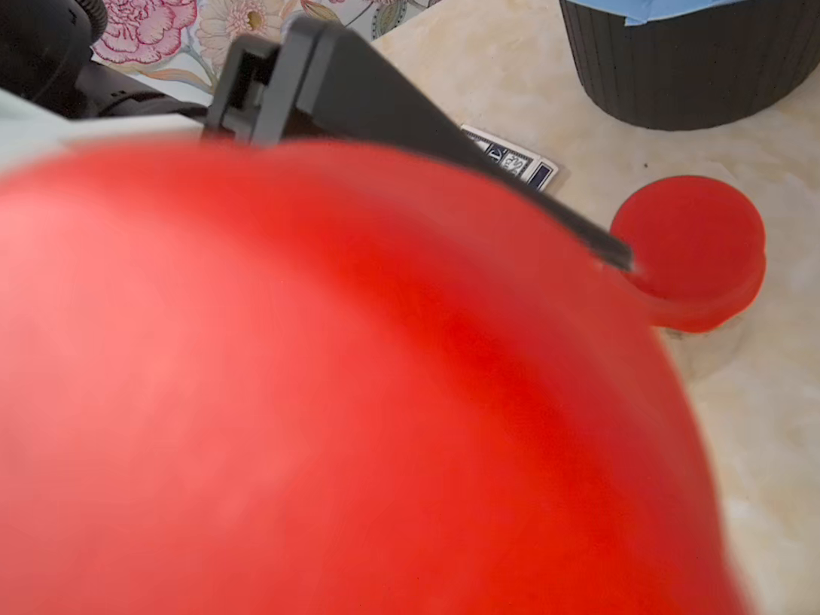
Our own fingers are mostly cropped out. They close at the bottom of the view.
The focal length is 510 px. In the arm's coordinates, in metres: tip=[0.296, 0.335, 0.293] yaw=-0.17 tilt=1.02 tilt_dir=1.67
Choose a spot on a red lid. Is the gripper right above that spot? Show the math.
Red lid: at (688, 223)
Going straight down, the gripper lands at: (555, 580)
Gap right in the image: about 0.100 m
Gap up in the image: about 0.141 m
Image right, in the arm's axes = (cos(yaw), sin(yaw)) = (cos(-0.17), sin(-0.17)) = (0.986, -0.169)
Image up, in the arm's axes = (-sin(yaw), cos(yaw)) = (0.169, 0.986)
Move = gap right * image right + gap up * image up = 0.100 * (0.986, -0.169) + 0.141 * (0.169, 0.986) = (0.122, 0.122) m
Target = tip + move = (0.296, 0.335) + (0.122, 0.122) = (0.418, 0.457) m
Length of the move = sqrt(0.122^2 + 0.122^2) = 0.173 m
Lined up (within 0.02 m)? 0.173 >= 0.02, so no
